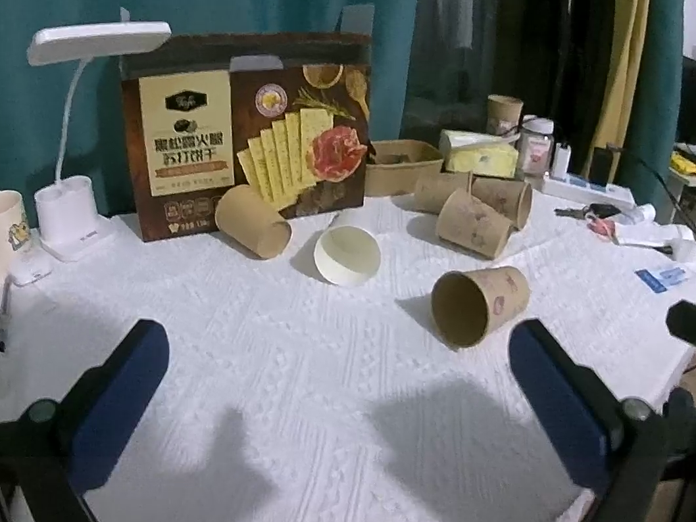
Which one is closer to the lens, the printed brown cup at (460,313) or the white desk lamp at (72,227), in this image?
The printed brown cup, I think.
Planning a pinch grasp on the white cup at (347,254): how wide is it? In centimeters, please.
Around 7.2 cm across.
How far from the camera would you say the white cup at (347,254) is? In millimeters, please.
Depth: 435 mm.
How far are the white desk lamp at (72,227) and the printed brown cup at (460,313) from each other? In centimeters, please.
They're about 48.0 cm apart.
